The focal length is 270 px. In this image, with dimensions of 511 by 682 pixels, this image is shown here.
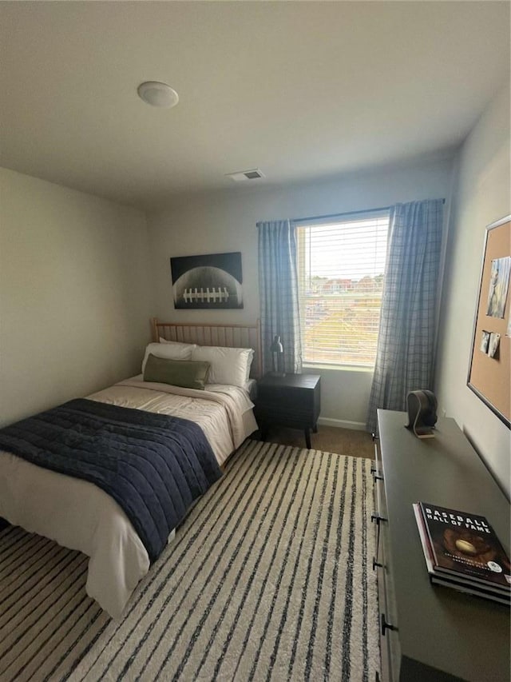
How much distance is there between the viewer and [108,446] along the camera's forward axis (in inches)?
65.9

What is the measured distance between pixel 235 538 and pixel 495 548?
4.51 ft

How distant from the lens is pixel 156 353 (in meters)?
3.05

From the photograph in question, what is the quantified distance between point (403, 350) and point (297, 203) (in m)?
1.76

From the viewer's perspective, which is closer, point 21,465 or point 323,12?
point 323,12

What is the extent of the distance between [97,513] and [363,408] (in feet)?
8.00

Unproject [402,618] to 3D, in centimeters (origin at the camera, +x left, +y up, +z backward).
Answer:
(-36, -69, -67)

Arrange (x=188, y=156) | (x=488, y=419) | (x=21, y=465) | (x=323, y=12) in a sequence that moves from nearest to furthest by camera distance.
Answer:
1. (x=323, y=12)
2. (x=488, y=419)
3. (x=21, y=465)
4. (x=188, y=156)

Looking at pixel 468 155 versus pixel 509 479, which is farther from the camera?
pixel 468 155

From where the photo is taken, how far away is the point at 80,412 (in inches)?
84.0

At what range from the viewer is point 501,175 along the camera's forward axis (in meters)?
1.33

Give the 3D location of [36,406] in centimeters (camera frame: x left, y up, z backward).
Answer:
(198, -59, -246)

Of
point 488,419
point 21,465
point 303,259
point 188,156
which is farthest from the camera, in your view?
point 303,259

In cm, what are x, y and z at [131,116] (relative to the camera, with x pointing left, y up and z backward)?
(71, 129, -157)

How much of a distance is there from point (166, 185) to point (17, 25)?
5.41 ft

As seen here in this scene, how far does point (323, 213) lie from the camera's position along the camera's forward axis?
105 inches

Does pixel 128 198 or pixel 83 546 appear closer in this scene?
pixel 83 546

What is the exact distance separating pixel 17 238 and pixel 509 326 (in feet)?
11.0

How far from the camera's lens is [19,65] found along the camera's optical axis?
1.20 m

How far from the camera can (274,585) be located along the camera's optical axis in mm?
1429

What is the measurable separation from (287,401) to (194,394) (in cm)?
86

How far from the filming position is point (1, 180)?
2.17 m

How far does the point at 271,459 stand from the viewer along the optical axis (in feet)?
8.16
